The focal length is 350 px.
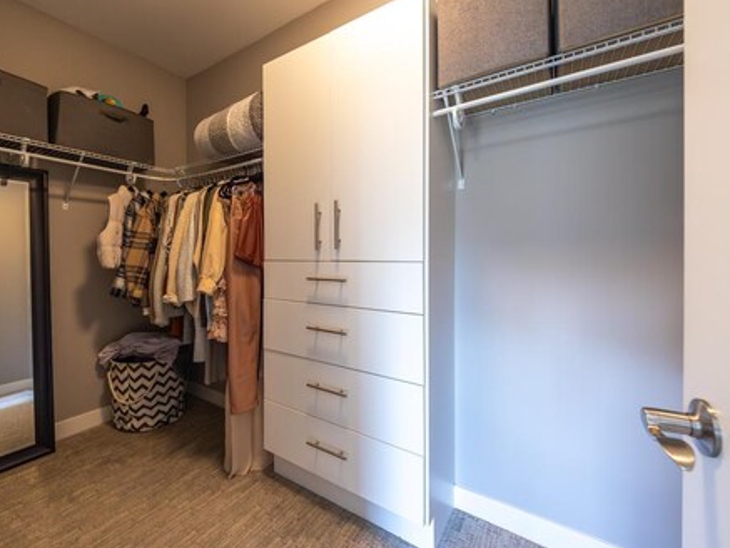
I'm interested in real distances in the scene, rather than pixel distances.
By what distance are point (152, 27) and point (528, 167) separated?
2.27 m

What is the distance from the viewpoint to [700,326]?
1.67 ft

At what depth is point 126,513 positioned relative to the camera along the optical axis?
1466mm

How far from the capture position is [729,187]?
1.48 feet

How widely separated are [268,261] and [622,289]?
1365 millimetres

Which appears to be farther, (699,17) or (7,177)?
(7,177)

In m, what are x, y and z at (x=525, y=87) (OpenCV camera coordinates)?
(0.51, -0.61, 1.17)

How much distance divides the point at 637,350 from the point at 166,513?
1926 mm

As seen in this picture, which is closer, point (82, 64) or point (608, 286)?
point (608, 286)

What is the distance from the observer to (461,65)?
3.90 ft

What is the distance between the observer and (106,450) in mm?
1893

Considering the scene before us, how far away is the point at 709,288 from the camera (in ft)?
1.59

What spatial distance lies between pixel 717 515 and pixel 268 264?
57.9 inches

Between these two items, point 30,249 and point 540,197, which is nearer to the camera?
point 540,197

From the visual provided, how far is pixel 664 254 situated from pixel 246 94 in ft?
7.61

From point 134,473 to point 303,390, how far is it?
1.03 meters

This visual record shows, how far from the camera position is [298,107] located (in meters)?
1.46

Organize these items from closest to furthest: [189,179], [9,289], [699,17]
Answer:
1. [699,17]
2. [9,289]
3. [189,179]

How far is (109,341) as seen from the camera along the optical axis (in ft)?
7.21

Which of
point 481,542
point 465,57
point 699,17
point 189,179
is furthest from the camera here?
point 189,179

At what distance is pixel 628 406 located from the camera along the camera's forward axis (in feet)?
4.20

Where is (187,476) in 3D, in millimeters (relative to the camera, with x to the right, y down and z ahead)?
(-886, 994, 1719)

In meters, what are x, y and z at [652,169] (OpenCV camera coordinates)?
(0.92, -0.34, 1.21)
